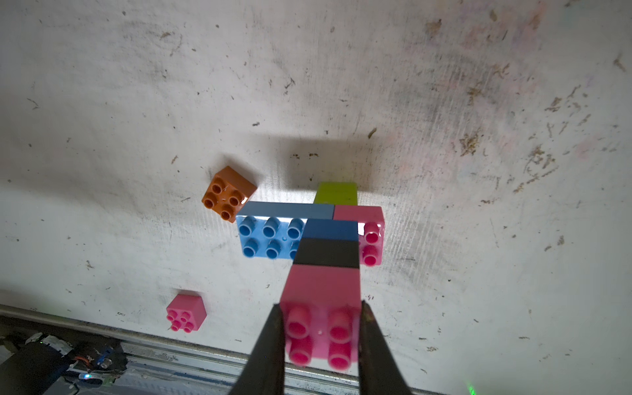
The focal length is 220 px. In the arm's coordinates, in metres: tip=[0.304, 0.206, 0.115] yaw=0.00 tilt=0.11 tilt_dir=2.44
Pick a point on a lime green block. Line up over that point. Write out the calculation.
Lime green block: at (336, 193)
Where the gripper would land: (323, 318)
Error right in the image ≈ 0.003 m
Error up in the image ≈ 0.016 m
Image right, in the arm's axes = (cos(yaw), sin(yaw)) = (cos(0.00), sin(0.00)) = (1.000, 0.000)
Image up, in the arm's axes = (-sin(yaw), cos(yaw)) = (0.000, 1.000)
Move = error right × image right + error up × image up = 0.003 × (1.000, 0.000) + 0.016 × (0.000, 1.000) = (0.003, 0.016) m
New position = tip + move = (0.304, 0.206) + (0.003, 0.016) = (0.307, 0.222) m
Distance to move = √(0.003² + 0.016²) = 0.016 m
Lined up to begin with (within 0.02 m)? 0.016 < 0.02, so yes
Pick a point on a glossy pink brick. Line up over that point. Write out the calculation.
Glossy pink brick: at (320, 283)
Where the gripper would land: (323, 318)
Error right in the image ≈ -0.002 m
Error up in the image ≈ 0.016 m
Image right, in the arm's axes = (cos(yaw), sin(yaw)) = (cos(0.00), sin(0.00)) = (1.000, 0.000)
Image up, in the arm's axes = (-sin(yaw), cos(yaw)) = (0.000, 1.000)
Move = error right × image right + error up × image up = -0.002 × (1.000, 0.000) + 0.016 × (0.000, 1.000) = (-0.002, 0.016) m
New position = tip + move = (0.304, 0.206) + (-0.002, 0.016) = (0.302, 0.222) m
Distance to move = √((-0.002)² + 0.016²) = 0.016 m
Lined up to begin with (within 0.02 m)? 0.016 < 0.02, so yes
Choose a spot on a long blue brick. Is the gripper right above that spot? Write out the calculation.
Long blue brick: at (270, 236)
Where the gripper would land: (323, 318)
Error right in the image ≈ -0.039 m
Error up in the image ≈ 0.004 m
Image right, in the arm's axes = (cos(yaw), sin(yaw)) = (cos(0.00), sin(0.00)) = (1.000, 0.000)
Image up, in the arm's axes = (-sin(yaw), cos(yaw)) = (0.000, 1.000)
Move = error right × image right + error up × image up = -0.039 × (1.000, 0.000) + 0.004 × (0.000, 1.000) = (-0.039, 0.004) m
New position = tip + move = (0.304, 0.206) + (-0.039, 0.004) = (0.265, 0.210) m
Distance to move = √((-0.039)² + 0.004²) = 0.039 m
Lined up (within 0.02 m)? 0.039 ≥ 0.02, so no
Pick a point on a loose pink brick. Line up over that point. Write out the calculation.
Loose pink brick: at (186, 313)
Where the gripper would land: (323, 318)
Error right in the image ≈ -0.160 m
Error up in the image ≈ -0.125 m (measured in the arm's xy plane; from this camera angle, the point appears above the landing spot)
Image right, in the arm's axes = (cos(yaw), sin(yaw)) = (cos(0.00), sin(0.00)) = (1.000, 0.000)
Image up, in the arm's axes = (-sin(yaw), cos(yaw)) = (0.000, 1.000)
Move = error right × image right + error up × image up = -0.160 × (1.000, 0.000) + (-0.125) × (0.000, 1.000) = (-0.160, -0.125) m
New position = tip + move = (0.304, 0.206) + (-0.160, -0.125) = (0.144, 0.081) m
Distance to move = √((-0.160)² + (-0.125)²) = 0.203 m
Lined up to begin with (within 0.02 m)? 0.203 ≥ 0.02, so no
